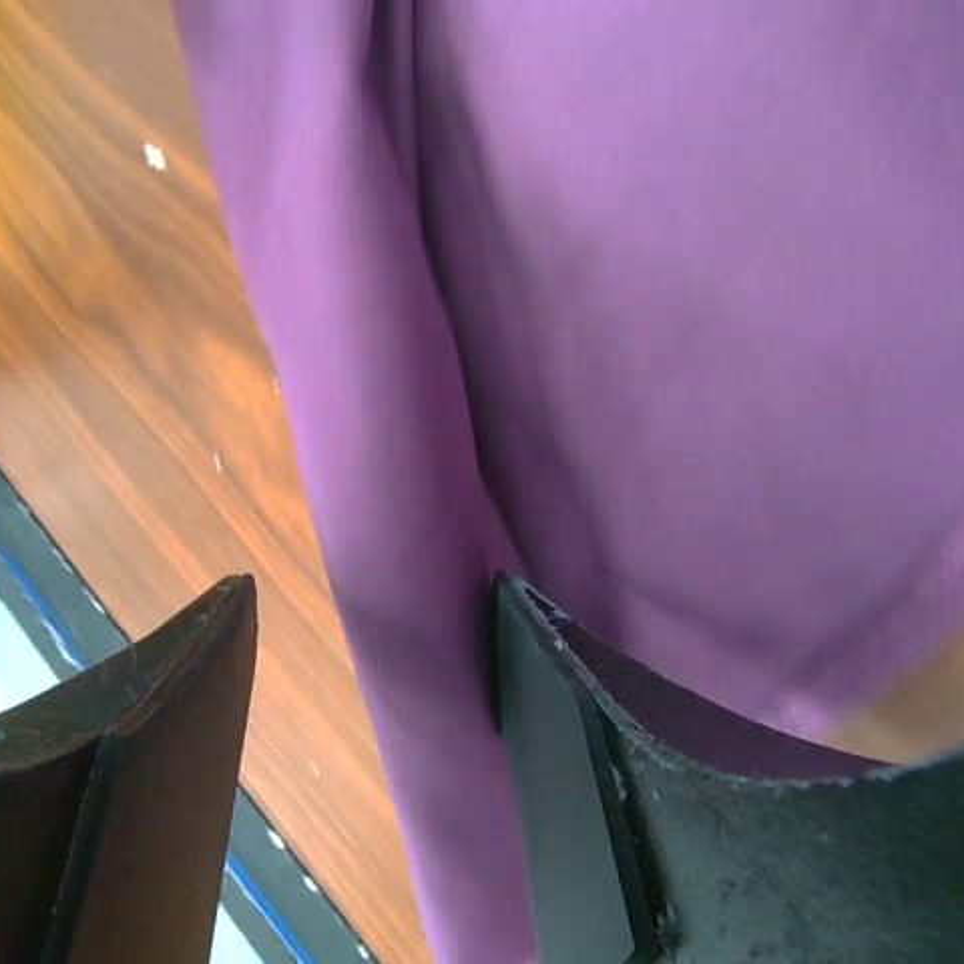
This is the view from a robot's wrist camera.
how far left-right is the cloth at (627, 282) relative to the hand
Use a full sentence.
Answer: To line the gripper up with the cloth, it needs to move 4.3 cm to the right.
What is the forward (approach-axis) distance from the jaw tips to the cloth? Use a full sentence.
Answer: The axial distance from the jaws to the cloth is 3.0 cm.
